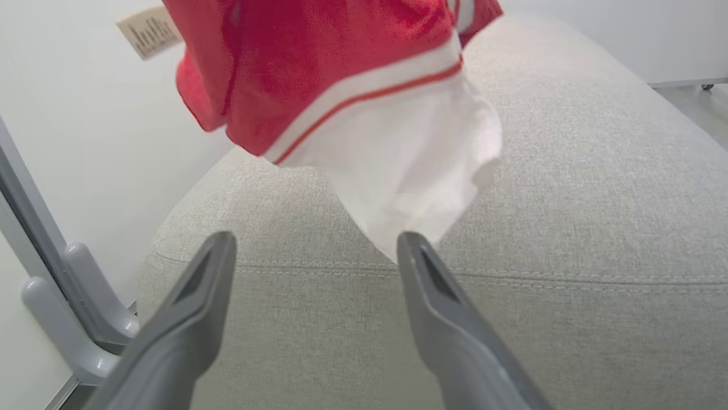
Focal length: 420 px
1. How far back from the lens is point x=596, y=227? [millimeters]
299 mm.
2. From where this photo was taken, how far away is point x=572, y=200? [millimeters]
319 mm.
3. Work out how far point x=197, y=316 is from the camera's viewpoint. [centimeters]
7.7 cm.
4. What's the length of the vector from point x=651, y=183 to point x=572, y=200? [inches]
2.4 in.
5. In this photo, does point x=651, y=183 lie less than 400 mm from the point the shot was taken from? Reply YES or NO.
YES.
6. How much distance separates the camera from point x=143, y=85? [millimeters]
751 mm.
